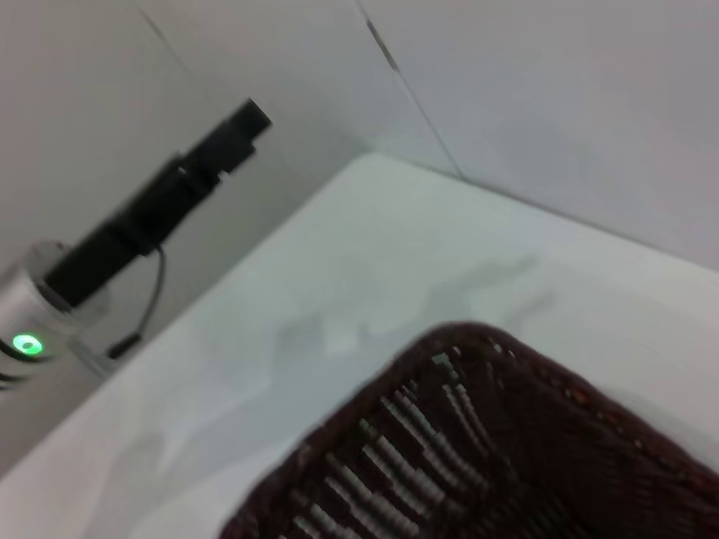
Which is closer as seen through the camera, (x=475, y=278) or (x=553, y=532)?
(x=553, y=532)

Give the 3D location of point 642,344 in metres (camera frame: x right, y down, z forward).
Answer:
(0.193, 0.051, 0.508)

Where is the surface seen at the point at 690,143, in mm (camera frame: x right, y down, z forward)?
(190, -73, 427)

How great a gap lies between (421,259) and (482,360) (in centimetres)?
29.0

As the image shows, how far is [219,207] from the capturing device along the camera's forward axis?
3.905 ft

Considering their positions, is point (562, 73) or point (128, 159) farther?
point (128, 159)

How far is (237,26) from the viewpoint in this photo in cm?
87.8

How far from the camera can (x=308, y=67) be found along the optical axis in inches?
31.75

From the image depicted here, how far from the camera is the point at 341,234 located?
33.21 inches

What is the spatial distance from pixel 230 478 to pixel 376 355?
0.168 meters

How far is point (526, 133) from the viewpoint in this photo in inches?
22.27

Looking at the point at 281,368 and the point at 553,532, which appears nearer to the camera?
the point at 553,532

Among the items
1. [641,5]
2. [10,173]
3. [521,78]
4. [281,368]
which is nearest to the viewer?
[641,5]

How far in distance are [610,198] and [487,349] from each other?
185mm

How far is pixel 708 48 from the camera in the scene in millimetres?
361

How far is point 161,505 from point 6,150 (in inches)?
22.81

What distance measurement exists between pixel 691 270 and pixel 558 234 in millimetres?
128

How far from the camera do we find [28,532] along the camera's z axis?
767 millimetres

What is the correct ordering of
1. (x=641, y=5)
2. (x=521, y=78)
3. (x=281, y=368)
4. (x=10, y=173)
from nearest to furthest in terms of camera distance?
1. (x=641, y=5)
2. (x=521, y=78)
3. (x=281, y=368)
4. (x=10, y=173)

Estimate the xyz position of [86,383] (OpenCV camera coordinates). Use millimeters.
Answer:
(-401, 168, 1096)

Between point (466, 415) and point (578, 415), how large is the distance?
0.112 m

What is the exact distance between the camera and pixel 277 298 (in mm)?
825

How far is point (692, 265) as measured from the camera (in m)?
0.530
